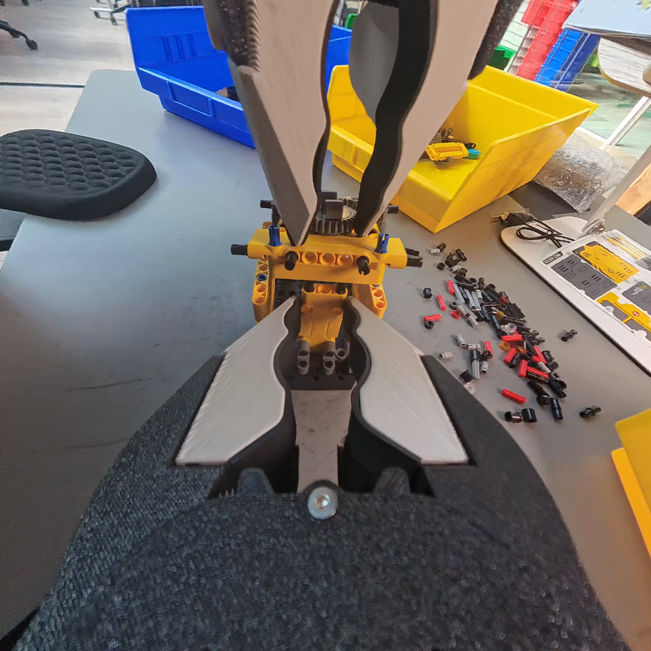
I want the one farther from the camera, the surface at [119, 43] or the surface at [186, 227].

The surface at [119, 43] is further away.

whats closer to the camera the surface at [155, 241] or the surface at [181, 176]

That's the surface at [155, 241].

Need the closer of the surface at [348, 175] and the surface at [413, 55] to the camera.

The surface at [413, 55] is nearer.

